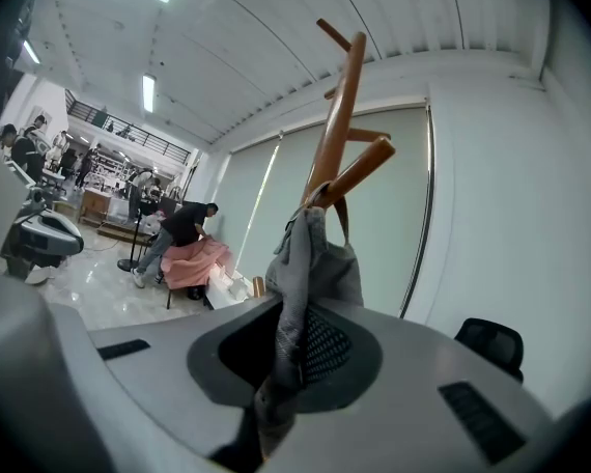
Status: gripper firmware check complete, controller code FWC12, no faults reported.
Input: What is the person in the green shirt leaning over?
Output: The shirt is black, not green; they're leaning over pink fabric.
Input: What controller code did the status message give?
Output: FWC12
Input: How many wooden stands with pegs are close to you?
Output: One
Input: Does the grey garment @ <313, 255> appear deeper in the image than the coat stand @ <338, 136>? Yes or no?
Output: no
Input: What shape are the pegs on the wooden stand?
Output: Rounded, like short cylinders
